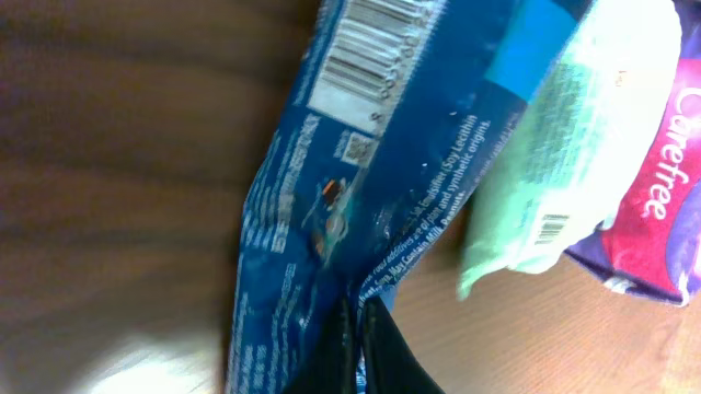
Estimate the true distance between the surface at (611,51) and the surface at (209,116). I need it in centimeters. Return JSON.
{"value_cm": 12.2}

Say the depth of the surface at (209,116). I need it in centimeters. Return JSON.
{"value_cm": 7.7}

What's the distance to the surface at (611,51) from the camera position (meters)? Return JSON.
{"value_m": 0.111}

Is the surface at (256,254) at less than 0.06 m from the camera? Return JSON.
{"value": false}

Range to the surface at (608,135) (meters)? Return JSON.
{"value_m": 0.119}

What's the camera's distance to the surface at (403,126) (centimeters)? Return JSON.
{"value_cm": 8.7}

